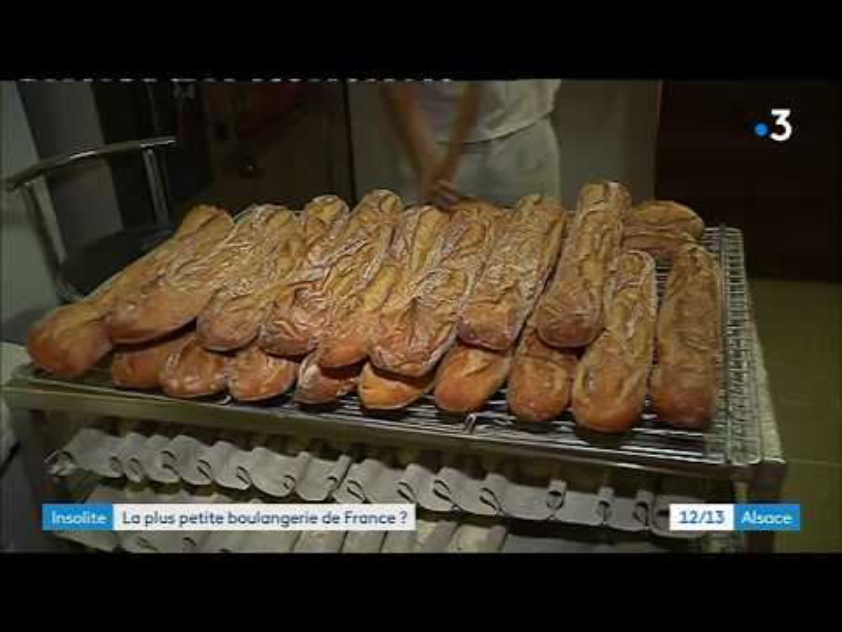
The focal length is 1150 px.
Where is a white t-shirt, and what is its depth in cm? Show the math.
Position in the image: (492, 106)
Opposite edges: (425, 111), (555, 99)
Span in the image = sqrt((555 - 425)^2 + (111 - 99)^2) = 131 px
True span: about 27.4 cm
Distance from the camera = focal length * true span / span in the image = 1150 * 27.4 / 131 = 240.5 cm
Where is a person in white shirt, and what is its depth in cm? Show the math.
Position in the image: (476, 139)
Opposite edges: (399, 136), (556, 144)
Span in the image = sqrt((556 - 399)^2 + (144 - 136)^2) = 157 px
True span: about 34.8 cm
Distance from the camera = focal length * true span / span in the image = 1150 * 34.8 / 157 = 254.9 cm
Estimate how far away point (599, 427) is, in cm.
228.8
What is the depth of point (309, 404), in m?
2.473
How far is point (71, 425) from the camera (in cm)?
272.8
